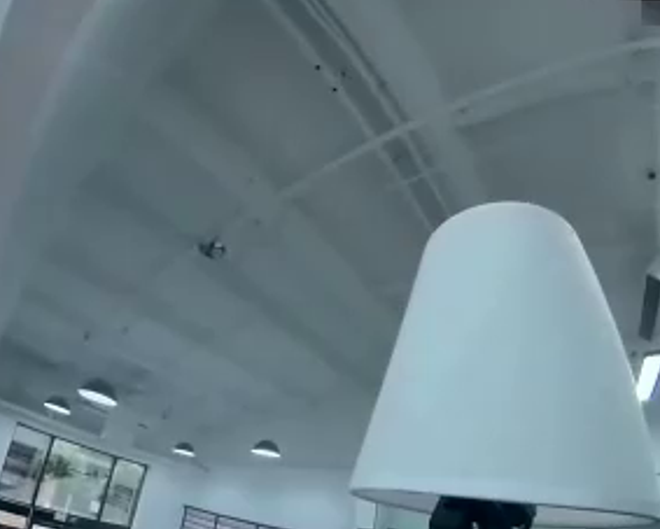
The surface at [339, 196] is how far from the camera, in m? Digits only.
3.049

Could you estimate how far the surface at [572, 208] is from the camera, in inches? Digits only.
102.5

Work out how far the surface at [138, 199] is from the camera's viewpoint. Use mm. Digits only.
3318

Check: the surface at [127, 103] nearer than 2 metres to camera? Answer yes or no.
no

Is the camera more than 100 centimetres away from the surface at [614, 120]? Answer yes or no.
yes

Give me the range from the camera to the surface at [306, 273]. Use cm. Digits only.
380.4

